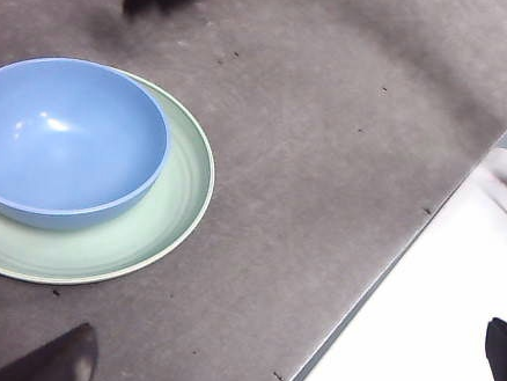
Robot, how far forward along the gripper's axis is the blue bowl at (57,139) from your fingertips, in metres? Around 0.307 m forward.
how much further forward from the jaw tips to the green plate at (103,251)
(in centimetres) 23.2 cm forward.
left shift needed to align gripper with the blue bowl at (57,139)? yes
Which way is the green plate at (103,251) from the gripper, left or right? The answer is left.
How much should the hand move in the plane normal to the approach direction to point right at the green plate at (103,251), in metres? The gripper should go 0.135 m left and 0.087 m down.
